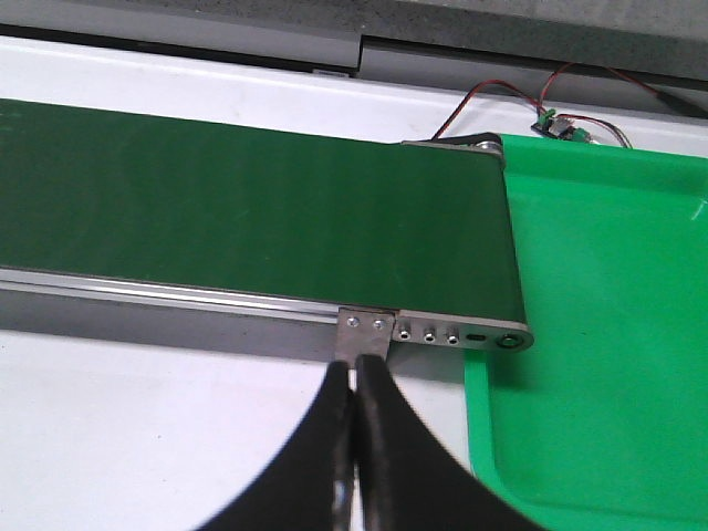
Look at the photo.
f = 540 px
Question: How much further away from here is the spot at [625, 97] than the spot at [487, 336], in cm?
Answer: 25.2 cm

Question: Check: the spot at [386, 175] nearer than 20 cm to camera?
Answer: No

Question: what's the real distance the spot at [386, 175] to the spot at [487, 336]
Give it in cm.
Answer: 13.3 cm

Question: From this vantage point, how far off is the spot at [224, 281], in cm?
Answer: 31.5 cm

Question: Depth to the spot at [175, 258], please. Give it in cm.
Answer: 32.1 cm

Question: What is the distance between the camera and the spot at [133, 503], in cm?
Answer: 30.0 cm

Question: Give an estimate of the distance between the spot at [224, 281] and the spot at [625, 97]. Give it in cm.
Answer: 47.0 cm

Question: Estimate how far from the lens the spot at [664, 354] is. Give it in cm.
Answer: 38.2 cm

